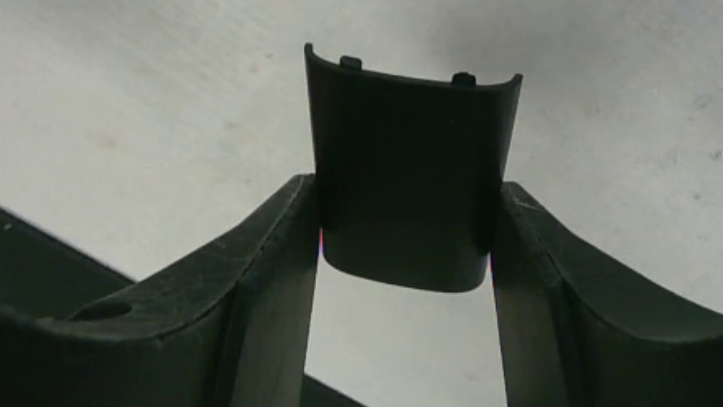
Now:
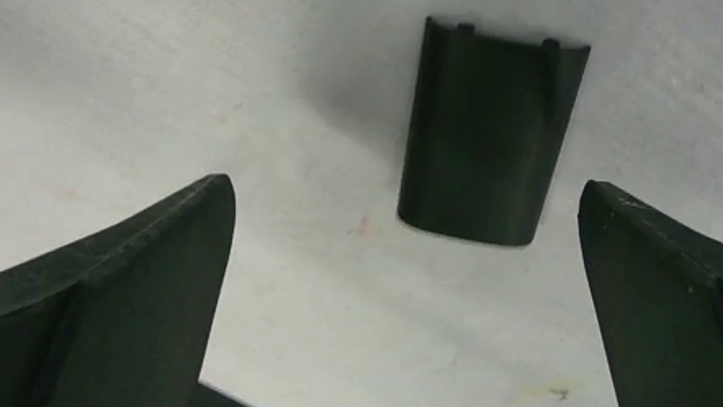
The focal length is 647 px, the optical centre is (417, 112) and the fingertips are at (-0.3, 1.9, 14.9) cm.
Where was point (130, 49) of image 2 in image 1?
[177, 5]
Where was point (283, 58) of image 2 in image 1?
[311, 10]
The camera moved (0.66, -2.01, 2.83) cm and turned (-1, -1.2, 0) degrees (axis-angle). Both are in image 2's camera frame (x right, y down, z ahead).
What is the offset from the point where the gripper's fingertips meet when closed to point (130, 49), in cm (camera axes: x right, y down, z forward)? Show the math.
In image 1: (177, 5)
Lens distortion: small
Corrected for the turn = (177, 5) rotated by (1, 1.2, 0) degrees = (192, -6)
Shift in x = 192 - 130 = 62 px
Pixels from centre = 192 - 417 = -225 px
Depth = (focal length × move right - pixels from centre × move ahead) / shift = (647 × 0.66 - (-225) × 2.83) / 62 = (427.02 - (-636.75)) / 62 = 1063.77 / 62 = 17.2 cm
Right of the camera = (x - centre x) × depth / focal length = (130 - 417) × 17.2 / 647 = -7.6 cm
Down from the camera = (y - centre y) × depth / focal length = (49 - 112) × 17.2 / 647 = -1.7 cm
Offset = (right, down, depth) - fingertips = (-7.6, -1.7, 17.2) - (-0.3, 1.9, 14.9) = (-7.3, -3.6, 2.3) cm
Between the fingers? no
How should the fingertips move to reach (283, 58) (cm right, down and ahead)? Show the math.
In image 1: (311, 10)
Lens distortion: small
Corrected for the turn = (311, 10) rotated by (1, 1.2, 0) degrees = (325, -1)
Shift in y = -1 - 58 = -59 px
Pixels from centre = -1 - 112 = -113 px
Depth = (focal length × move down - pixels from centre × move ahead) / shift = (647 × (-2.01) - (-113) × 2.83) / (-59) = (-1300.47 - (-319.79)) / (-59) = -980.68 / (-59) = 16.6 cm
Right of the camera = (x - centre x) × depth / focal length = (283 - 417) × 16.6 / 647 = -3.4 cm
Down from the camera = (y - centre y) × depth / focal length = (58 - 112) × 16.6 / 647 = -1.4 cm
Offset = (right, down, depth) - fingertips = (-3.4, -1.4, 16.6) - (-0.3, 1.9, 14.9) = (-3.1, -3.3, 1.7) cm
Between the fingers? no
